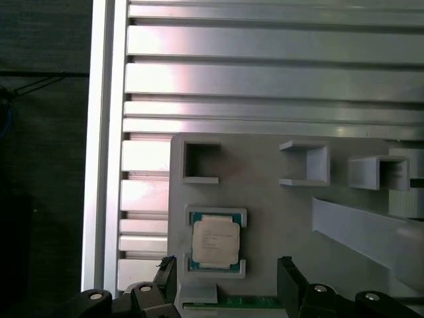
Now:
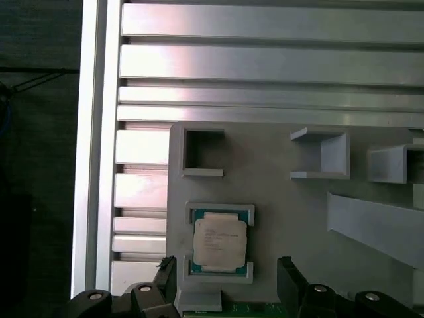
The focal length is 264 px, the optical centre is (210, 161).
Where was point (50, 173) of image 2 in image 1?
[50, 175]
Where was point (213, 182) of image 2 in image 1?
[210, 188]
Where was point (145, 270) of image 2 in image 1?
[148, 268]
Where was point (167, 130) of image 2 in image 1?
[168, 140]
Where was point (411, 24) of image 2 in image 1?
[387, 46]
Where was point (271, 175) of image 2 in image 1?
[262, 181]
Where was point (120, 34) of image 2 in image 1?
[126, 54]
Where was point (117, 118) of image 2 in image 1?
[123, 130]
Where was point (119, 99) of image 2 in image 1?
[125, 112]
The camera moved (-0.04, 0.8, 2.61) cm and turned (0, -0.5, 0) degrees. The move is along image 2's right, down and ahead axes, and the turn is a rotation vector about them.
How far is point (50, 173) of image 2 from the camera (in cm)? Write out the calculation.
In image 1: (50, 175)
Lens distortion: small
Corrected for the turn = (50, 175) rotated by (0, 0.5, 0) degrees = (53, 175)
Parallax in x = 53 - 50 = 3 px, too small to triangulate
Depth by eye ≈ 108.8 cm
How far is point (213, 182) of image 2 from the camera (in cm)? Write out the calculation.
In image 1: (210, 188)
Lens distortion: small
Corrected for the turn = (210, 188) rotated by (0, 0.5, 0) degrees = (212, 188)
Parallax in y = 188 - 182 = 6 px, too small to triangulate
Depth by eye ≈ 23.1 cm
